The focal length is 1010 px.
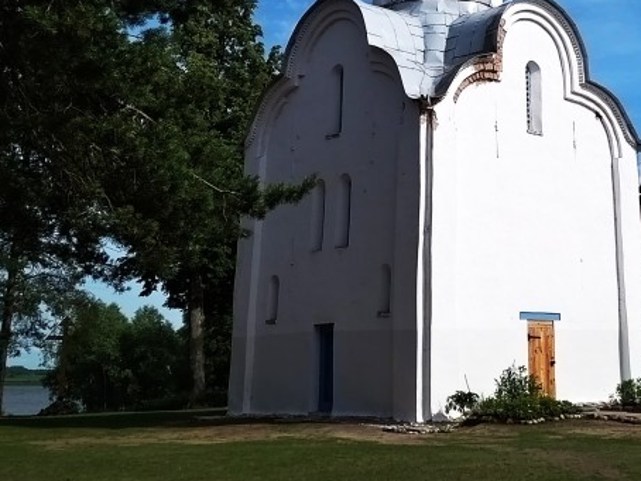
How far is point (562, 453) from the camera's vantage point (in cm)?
1453

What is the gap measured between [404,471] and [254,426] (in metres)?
8.79

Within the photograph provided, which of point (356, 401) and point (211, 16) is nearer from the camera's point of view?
point (211, 16)

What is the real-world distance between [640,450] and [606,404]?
27.0 feet

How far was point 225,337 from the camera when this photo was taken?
39202 mm

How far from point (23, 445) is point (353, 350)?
6739 millimetres

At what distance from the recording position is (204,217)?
9.34 meters

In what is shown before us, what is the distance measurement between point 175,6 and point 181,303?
83.1 ft

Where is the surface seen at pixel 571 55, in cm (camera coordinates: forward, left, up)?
(2359, -600, 442)

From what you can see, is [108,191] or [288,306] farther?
[288,306]

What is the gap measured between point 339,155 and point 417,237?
3.66 m

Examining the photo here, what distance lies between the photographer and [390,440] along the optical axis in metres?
17.3

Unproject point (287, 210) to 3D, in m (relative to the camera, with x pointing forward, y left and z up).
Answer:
(24.28, 0.76, 0.72)

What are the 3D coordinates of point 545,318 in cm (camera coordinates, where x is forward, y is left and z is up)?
(2195, -489, -170)

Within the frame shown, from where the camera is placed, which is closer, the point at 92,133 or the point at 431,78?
the point at 92,133

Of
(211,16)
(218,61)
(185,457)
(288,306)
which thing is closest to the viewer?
(211,16)

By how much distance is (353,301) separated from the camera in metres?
22.0

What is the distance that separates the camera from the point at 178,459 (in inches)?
602

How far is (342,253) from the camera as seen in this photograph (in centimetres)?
2248

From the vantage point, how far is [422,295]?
20200 millimetres

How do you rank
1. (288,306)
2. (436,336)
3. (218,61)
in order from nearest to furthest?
1. (436,336)
2. (288,306)
3. (218,61)

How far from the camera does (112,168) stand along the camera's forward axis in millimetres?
9084

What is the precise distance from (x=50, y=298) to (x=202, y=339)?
5.34m
